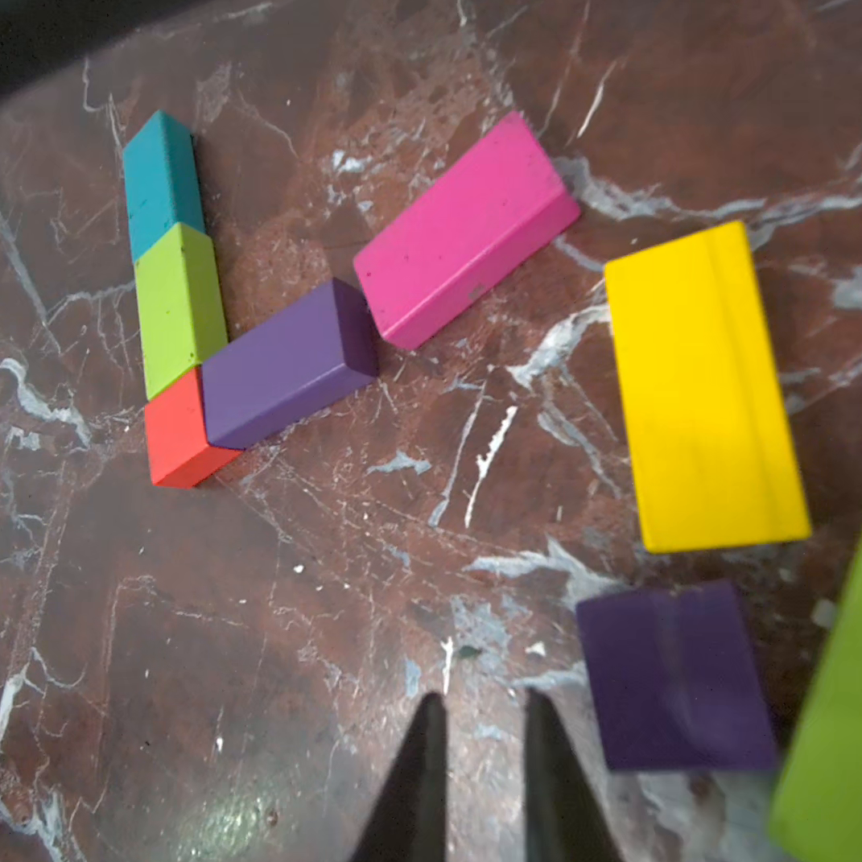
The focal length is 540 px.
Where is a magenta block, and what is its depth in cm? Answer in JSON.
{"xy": [496, 206], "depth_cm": 13.8}
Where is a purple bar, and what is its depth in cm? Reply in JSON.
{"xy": [668, 649], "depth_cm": 10.1}
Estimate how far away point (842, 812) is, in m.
0.085
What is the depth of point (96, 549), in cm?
22.3
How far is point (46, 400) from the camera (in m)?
0.266
